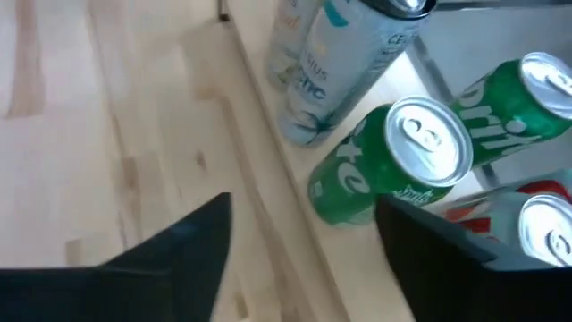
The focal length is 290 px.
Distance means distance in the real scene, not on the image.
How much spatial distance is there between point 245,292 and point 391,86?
0.887 ft

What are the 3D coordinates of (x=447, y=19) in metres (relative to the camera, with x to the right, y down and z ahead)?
(1.038, -0.891, 1.836)

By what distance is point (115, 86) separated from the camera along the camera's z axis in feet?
1.006

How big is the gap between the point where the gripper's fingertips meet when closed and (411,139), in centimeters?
8.0

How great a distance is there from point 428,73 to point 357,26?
170.0 centimetres

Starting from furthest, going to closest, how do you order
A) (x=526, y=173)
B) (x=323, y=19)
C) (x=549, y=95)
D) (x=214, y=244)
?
(x=526, y=173) > (x=549, y=95) > (x=323, y=19) > (x=214, y=244)

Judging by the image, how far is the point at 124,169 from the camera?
0.279 metres

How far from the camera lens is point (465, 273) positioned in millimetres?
61

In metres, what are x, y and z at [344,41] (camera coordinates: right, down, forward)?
(0.033, -0.064, 0.158)

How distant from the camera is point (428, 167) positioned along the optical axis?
152 millimetres

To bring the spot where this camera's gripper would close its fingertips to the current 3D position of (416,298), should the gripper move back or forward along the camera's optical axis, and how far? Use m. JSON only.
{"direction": "back", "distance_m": 0.029}

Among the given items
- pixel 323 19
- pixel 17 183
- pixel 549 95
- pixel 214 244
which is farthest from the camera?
pixel 17 183

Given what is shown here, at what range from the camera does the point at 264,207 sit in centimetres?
29.6

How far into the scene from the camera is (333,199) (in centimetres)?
21.2

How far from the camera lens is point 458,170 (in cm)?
15.6

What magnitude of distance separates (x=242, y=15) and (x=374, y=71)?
210 mm

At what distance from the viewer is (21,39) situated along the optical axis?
30.2cm

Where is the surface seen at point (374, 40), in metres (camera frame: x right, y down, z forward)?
(0.046, -0.060, 0.148)

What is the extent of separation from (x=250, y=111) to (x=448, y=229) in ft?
0.914

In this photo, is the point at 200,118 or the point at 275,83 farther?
the point at 200,118

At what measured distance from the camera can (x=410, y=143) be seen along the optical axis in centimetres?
15.5

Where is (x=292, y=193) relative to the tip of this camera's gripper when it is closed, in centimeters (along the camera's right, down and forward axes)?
(-0.2, 1.8, 19.9)

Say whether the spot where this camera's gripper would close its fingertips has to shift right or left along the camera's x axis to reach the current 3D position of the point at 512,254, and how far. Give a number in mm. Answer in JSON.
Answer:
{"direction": "right", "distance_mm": 40}

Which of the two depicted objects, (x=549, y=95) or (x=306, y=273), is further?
(x=306, y=273)

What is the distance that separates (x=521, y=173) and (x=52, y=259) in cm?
187.6

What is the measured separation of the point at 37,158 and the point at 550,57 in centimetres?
43.1

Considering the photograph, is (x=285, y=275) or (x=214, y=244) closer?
(x=214, y=244)
